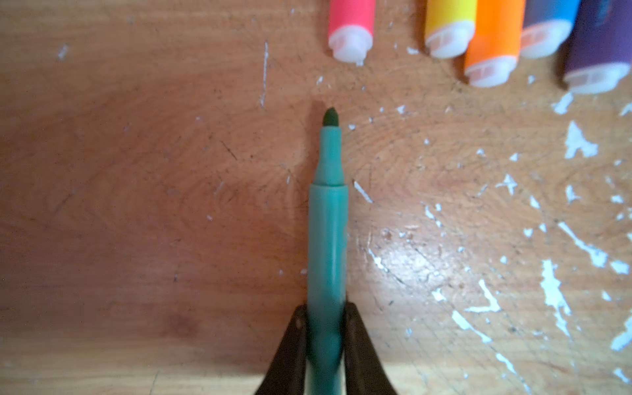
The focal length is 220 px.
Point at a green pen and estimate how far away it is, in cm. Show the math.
Location: (328, 190)
Endpoints: (308, 251), (346, 251)
Span in pixels = 346 - 308 = 38 px
Real span ≈ 1.5 cm
Distance = focal length * real span / span in pixels = 220 * 1.5 / 38 = 8.7 cm
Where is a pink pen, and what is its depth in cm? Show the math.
Location: (352, 14)
Endpoints: (329, 29), (373, 32)
Span in pixels = sqrt((373 - 329)^2 + (32 - 29)^2) = 44 px
Real span ≈ 1.5 cm
Distance = focal length * real span / span in pixels = 220 * 1.5 / 44 = 7.5 cm
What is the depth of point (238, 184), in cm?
9.0
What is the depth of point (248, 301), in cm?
9.6
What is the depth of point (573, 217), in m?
0.096
